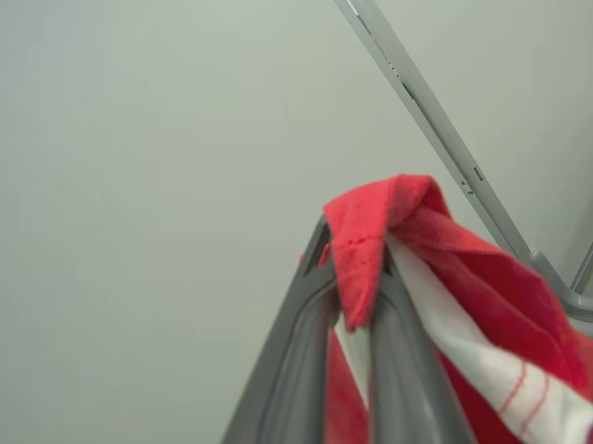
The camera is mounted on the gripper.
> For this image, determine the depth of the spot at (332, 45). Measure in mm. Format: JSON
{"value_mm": 602}
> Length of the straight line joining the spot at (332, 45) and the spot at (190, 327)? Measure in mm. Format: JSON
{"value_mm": 499}
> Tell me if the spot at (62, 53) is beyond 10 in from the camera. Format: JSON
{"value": true}
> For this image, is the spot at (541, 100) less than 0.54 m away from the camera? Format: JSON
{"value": false}
